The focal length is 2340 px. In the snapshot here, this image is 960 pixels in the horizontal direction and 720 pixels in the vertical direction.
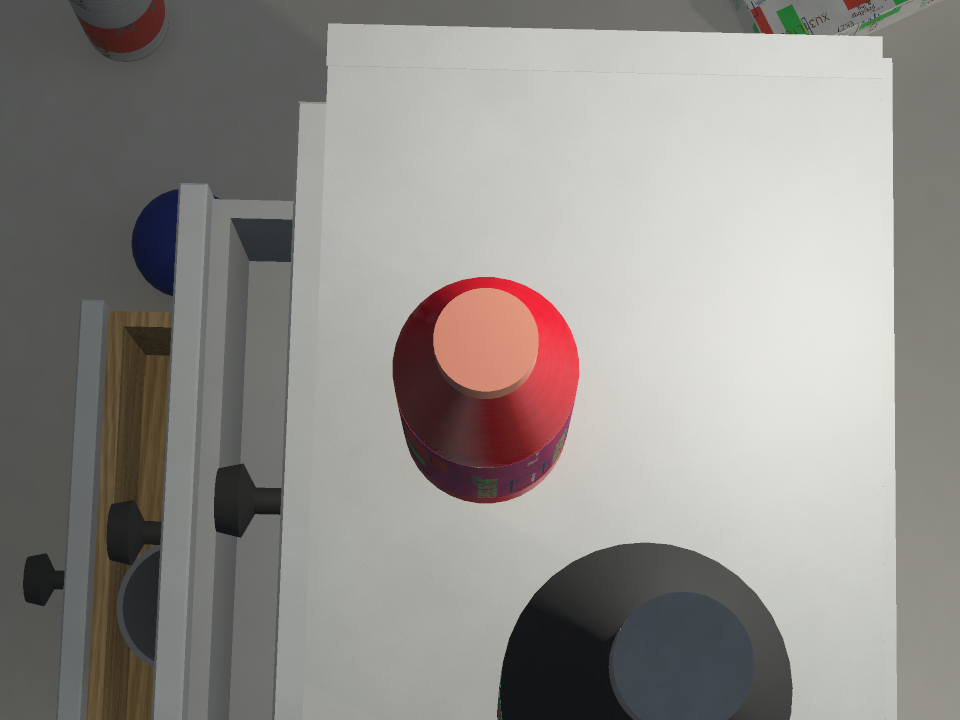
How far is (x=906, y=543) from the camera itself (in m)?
1.418

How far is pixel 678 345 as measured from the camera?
81.5 cm

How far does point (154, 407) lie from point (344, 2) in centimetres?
32.9

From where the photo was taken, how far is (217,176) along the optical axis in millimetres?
1461

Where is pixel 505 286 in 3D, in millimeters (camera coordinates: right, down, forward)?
(8, -22, 706)

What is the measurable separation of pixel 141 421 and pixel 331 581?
0.511 meters

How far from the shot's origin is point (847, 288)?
818 millimetres

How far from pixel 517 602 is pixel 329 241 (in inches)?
5.61

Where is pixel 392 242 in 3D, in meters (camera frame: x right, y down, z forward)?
(-0.031, -0.041, 0.822)

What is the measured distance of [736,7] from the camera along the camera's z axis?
146.9 cm

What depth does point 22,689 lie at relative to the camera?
4.601 feet

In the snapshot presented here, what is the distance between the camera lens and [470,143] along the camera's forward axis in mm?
828

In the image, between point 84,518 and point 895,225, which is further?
point 895,225

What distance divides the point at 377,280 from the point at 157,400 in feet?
1.635

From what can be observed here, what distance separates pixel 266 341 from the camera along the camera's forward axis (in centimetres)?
105.6

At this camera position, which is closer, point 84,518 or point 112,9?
point 84,518

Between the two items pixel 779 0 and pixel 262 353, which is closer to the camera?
pixel 262 353
